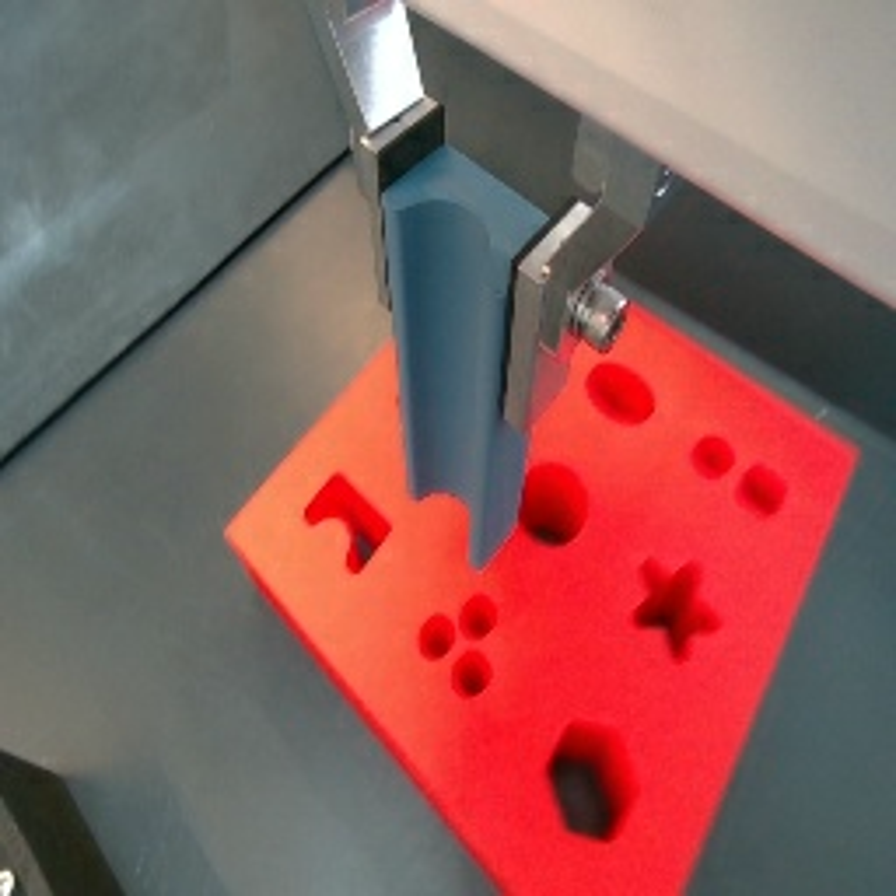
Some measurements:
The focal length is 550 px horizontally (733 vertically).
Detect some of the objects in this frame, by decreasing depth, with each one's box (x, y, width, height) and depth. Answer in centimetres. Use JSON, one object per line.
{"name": "black metal part", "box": [0, 0, 346, 458], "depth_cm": 40.9}
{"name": "red shape sorter board", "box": [228, 312, 626, 584], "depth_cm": 22.5}

